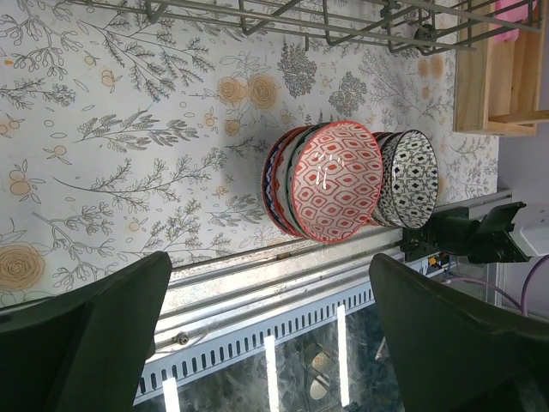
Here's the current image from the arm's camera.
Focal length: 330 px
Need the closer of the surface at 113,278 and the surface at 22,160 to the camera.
The surface at 113,278
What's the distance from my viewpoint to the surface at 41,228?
27.8 centimeters
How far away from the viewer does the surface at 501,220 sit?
48.4 centimeters
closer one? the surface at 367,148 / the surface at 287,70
The surface at 367,148
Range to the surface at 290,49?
39.7 centimeters
